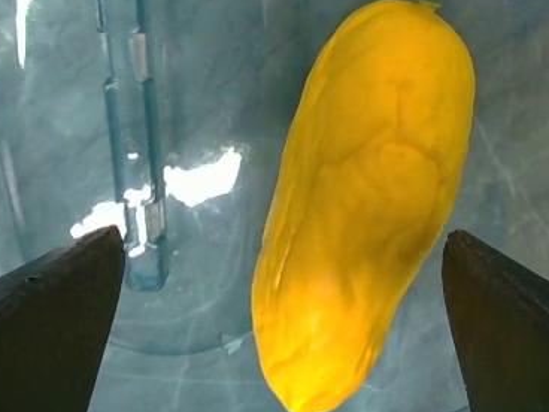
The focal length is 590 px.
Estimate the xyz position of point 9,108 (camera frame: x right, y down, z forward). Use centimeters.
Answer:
(-8.4, -3.1, 18.7)

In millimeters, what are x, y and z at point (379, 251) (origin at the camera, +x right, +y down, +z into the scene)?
(26, 11, 146)

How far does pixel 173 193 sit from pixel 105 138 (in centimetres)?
2.8

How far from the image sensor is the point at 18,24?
0.175m

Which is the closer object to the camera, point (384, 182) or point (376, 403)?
point (384, 182)

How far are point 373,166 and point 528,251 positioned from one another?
0.302ft

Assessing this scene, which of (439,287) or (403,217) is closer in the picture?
(403,217)

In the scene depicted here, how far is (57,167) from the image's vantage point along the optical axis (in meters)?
0.196

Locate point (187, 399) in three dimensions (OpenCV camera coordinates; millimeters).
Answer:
(-34, 77, 239)

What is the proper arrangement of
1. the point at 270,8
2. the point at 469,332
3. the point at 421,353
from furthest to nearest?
the point at 421,353 > the point at 270,8 > the point at 469,332

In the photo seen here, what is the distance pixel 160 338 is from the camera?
0.225m

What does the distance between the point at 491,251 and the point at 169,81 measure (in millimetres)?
108

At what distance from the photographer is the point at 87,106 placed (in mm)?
185

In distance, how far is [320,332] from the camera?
0.159 meters

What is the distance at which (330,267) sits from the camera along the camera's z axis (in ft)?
0.494

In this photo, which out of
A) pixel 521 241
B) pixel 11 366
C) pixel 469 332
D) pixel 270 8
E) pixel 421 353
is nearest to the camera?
pixel 11 366

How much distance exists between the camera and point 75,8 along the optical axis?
172 mm

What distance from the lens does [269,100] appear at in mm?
180

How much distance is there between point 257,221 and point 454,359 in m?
0.093

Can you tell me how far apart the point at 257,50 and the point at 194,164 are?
43mm

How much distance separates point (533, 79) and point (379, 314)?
0.085m

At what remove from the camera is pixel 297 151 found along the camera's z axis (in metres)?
0.156

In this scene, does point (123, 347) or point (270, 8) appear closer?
point (270, 8)
